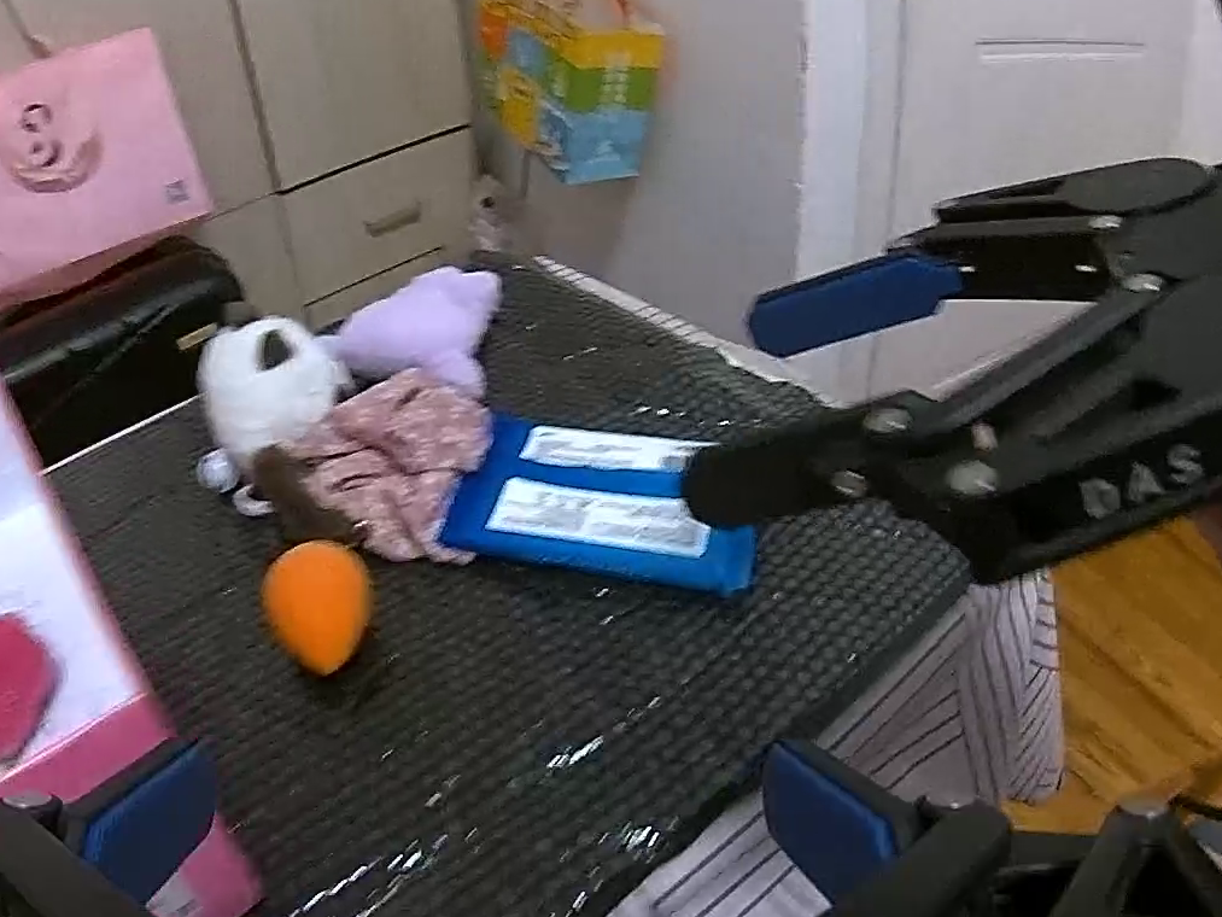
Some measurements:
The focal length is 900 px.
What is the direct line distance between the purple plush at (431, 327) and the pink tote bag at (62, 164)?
69 cm.

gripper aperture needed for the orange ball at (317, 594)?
5 cm.

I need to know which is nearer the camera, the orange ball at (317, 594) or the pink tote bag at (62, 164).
The orange ball.

